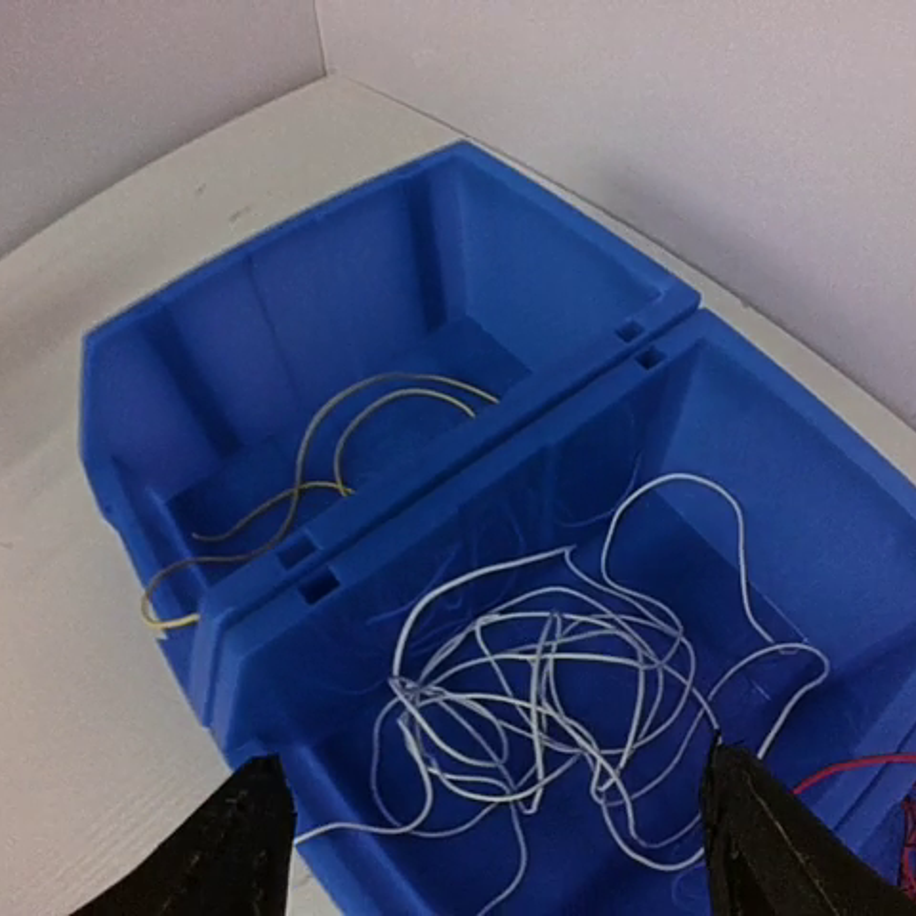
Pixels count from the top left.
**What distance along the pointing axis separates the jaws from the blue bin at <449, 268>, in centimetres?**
29.8

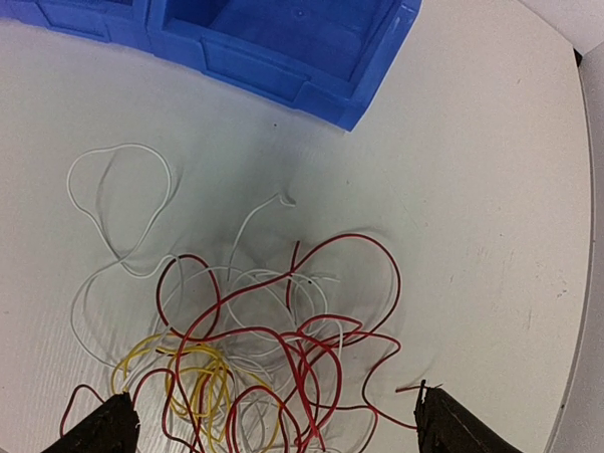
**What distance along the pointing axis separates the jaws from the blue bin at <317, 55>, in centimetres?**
23.7

